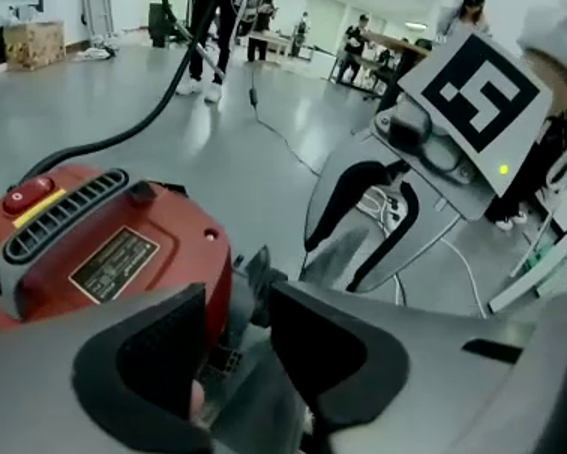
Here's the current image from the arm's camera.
Quick one: depth of the point at 60,53 in feet? Reply in plain English.

Somewhere near 4.3 feet.

Determine the distance from the point at 180,92 to the point at 98,30. Measure in feet. Reply in plain English.

Around 7.9 feet.

How far away from the viewer does the point at 98,30 sit in feet? Reply in plain English.

Approximately 5.6 feet.

How much distance lies between the point at 60,53 and the point at 68,21, point to point in feet? Reply in plain English.

It comes to 1.8 feet.

I'd like the distance from the camera to the point at 54,26. Measure in feet. Reply in plain English.

Estimated at 3.4 feet.

